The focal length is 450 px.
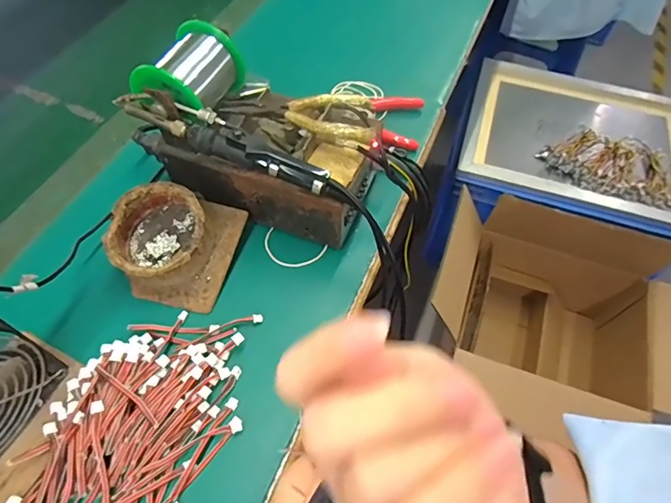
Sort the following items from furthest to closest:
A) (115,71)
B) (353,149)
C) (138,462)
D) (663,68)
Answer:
(663,68) > (115,71) > (353,149) > (138,462)

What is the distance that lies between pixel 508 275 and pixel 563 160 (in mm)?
299

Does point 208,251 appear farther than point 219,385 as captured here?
Yes

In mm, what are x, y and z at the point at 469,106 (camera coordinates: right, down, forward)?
(309, -335, 1034)

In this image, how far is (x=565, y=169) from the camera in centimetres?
99.0

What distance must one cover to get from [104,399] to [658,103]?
1.343 meters

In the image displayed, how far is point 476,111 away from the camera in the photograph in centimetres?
105.5

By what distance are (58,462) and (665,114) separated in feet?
4.527

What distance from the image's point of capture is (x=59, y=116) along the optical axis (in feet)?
1.743

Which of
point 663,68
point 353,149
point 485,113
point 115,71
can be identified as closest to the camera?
point 353,149

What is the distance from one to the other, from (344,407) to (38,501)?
0.293m

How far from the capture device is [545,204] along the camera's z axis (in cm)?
95.5

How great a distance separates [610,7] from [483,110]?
0.469m

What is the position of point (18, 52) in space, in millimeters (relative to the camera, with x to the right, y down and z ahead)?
(-485, -304, 684)

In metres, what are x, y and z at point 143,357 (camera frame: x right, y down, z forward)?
(-0.151, 0.083, 0.352)

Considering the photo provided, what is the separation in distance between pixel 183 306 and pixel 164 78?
0.189m

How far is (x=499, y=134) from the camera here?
1156 millimetres

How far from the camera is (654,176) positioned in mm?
998

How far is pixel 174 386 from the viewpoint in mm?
340

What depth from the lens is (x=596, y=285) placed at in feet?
3.574

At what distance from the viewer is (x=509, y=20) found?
1.237 meters

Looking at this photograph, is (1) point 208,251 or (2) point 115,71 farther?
(2) point 115,71
